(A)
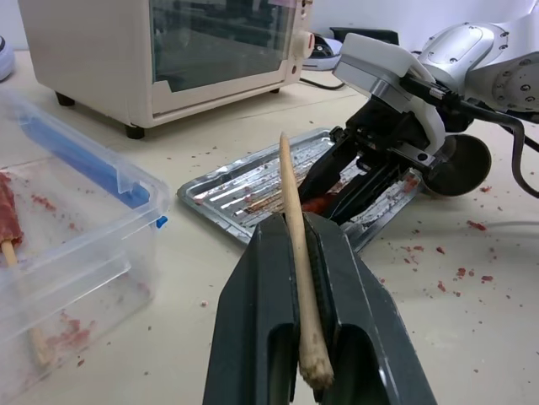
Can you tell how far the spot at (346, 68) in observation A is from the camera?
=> 210 millimetres
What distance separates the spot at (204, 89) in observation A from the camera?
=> 374 millimetres
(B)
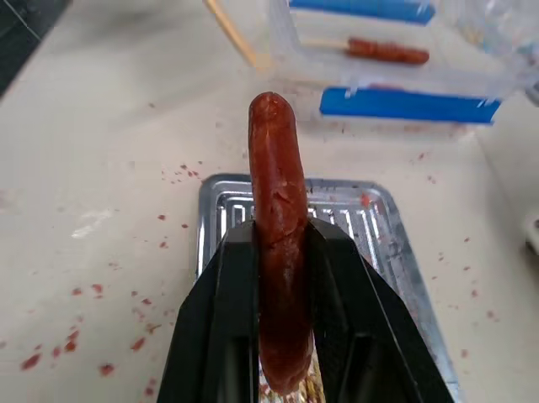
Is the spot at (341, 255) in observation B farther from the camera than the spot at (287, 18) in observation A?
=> no
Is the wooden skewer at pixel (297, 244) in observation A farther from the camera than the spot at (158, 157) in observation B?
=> no
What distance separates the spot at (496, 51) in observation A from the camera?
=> 236 millimetres
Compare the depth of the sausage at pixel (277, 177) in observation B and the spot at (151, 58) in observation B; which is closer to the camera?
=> the sausage at pixel (277, 177) in observation B
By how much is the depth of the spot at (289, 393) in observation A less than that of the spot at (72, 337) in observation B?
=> 100 millimetres
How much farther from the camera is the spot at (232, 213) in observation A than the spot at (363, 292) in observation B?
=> 193 millimetres
